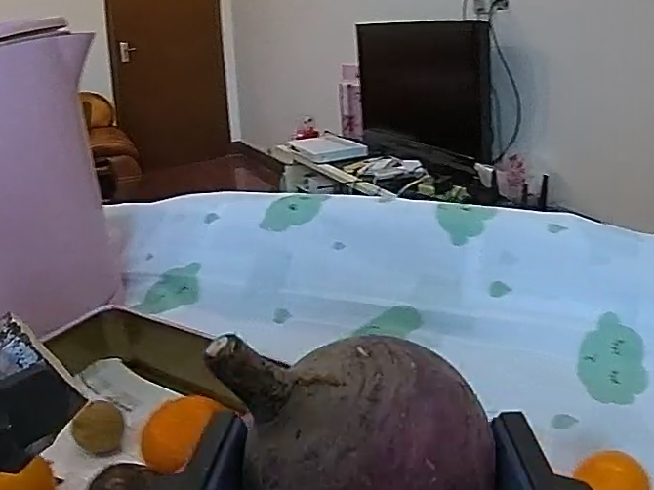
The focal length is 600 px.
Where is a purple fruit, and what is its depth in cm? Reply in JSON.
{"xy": [369, 460], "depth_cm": 9.2}
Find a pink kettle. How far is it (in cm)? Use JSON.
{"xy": [22, 244], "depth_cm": 36.1}
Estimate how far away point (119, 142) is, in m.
3.276
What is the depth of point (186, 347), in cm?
30.9
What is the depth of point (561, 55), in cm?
155.6
